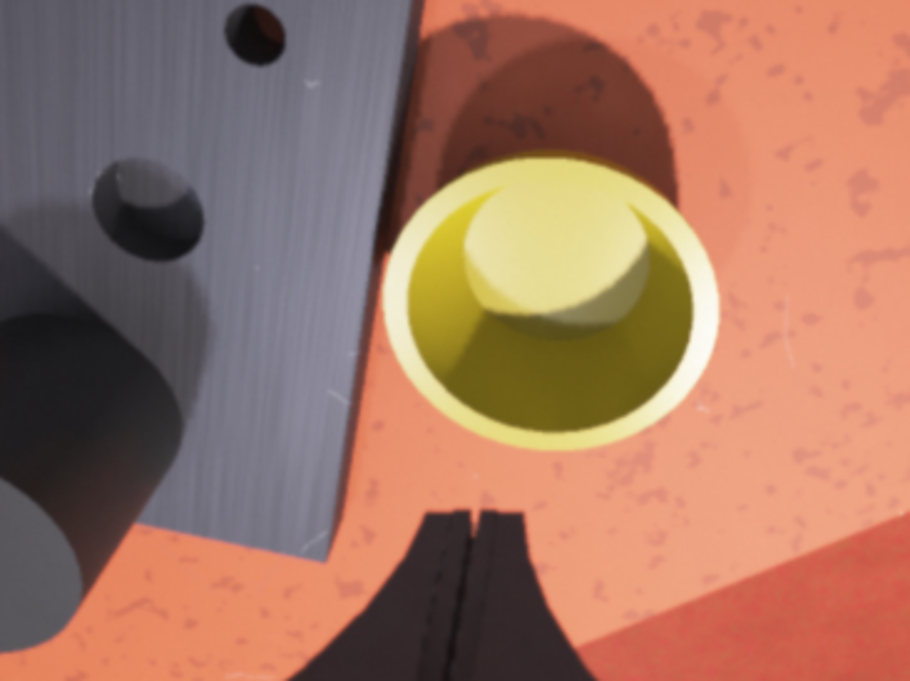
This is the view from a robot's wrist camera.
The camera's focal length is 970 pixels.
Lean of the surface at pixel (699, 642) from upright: 90°
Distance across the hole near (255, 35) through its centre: 0.5 in
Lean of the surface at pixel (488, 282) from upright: 90°
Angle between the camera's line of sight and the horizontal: 58°
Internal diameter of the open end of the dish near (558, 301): 2.4 in
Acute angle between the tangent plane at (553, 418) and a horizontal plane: 79°
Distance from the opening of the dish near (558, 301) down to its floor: 1.0 in
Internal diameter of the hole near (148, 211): 1.0 in
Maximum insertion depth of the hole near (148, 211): 0.5 in
